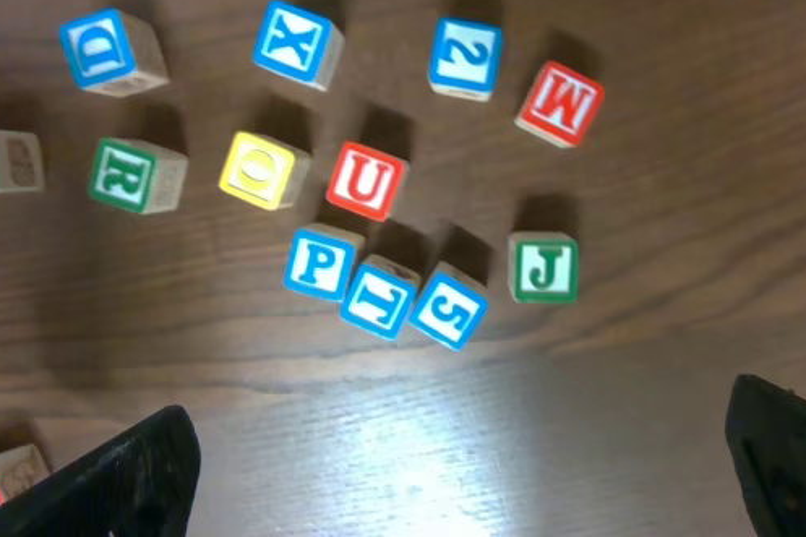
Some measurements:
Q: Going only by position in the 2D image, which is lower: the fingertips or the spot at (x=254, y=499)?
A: the spot at (x=254, y=499)
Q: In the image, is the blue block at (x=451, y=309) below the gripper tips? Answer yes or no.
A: no
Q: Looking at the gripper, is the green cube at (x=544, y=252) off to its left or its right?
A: right
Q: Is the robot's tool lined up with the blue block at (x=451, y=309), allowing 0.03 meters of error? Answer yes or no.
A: no
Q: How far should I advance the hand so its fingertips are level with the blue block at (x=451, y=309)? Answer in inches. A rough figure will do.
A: about 6 inches
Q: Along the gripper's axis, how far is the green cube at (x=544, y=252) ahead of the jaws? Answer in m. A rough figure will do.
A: about 0.16 meters
